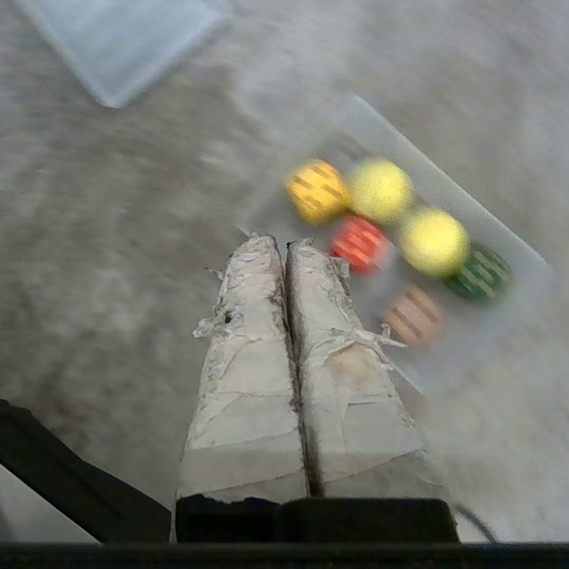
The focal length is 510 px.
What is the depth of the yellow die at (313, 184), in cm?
54.5
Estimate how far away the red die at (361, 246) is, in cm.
53.0
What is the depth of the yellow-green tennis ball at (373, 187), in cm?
52.6
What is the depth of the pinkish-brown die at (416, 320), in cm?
51.9
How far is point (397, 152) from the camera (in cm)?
51.3
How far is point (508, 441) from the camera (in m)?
0.555
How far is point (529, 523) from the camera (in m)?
0.553
